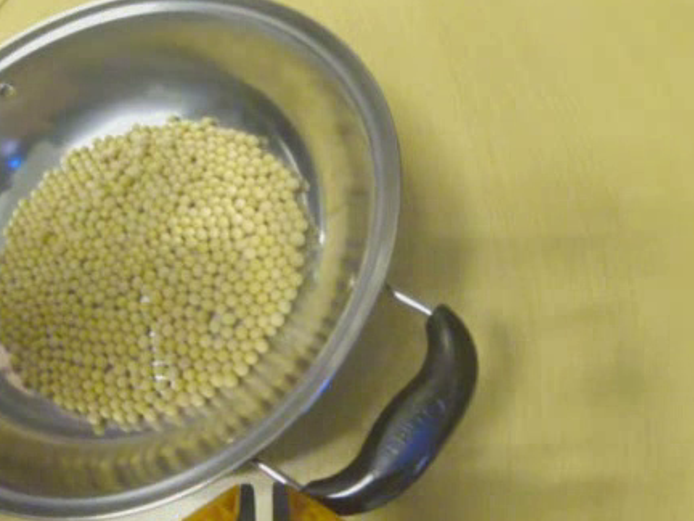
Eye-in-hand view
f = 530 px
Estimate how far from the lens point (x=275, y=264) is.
Approx. 9.6in.
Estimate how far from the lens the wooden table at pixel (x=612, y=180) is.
Approx. 10.4in.
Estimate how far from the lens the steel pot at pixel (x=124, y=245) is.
Approx. 10.0in.
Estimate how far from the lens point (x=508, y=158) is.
Approx. 10.8in.
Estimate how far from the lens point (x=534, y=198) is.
Approx. 10.4in.
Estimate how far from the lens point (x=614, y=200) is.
Approx. 10.2in.
